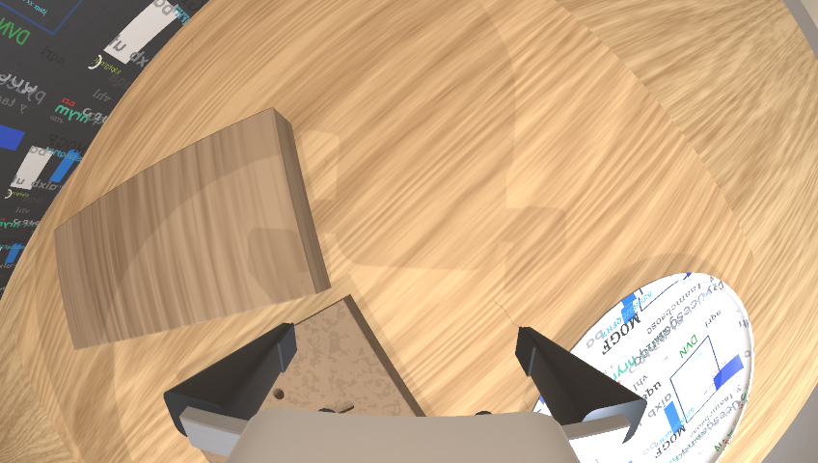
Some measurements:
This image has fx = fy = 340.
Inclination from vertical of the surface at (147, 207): 90°
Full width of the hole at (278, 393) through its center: 0.7 centimetres
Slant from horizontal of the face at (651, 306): 18°
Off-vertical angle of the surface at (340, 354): 90°
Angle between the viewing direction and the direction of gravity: 4°
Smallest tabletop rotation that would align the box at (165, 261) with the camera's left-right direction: 16°
